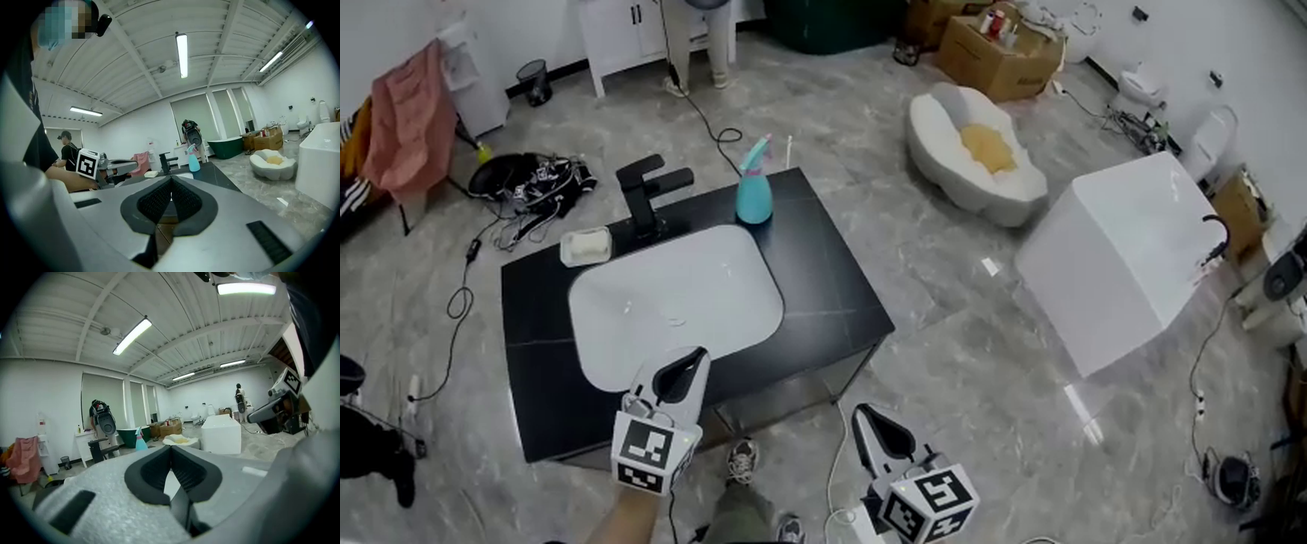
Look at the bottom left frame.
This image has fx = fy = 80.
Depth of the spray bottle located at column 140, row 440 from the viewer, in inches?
17.8 inches

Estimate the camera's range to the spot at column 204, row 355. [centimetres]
275.2 centimetres

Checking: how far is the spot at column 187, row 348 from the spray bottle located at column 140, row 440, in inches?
116.4 inches

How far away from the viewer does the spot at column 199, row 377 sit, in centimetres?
442.1 centimetres

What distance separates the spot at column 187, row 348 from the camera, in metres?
2.330 metres

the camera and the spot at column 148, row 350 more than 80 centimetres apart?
Yes

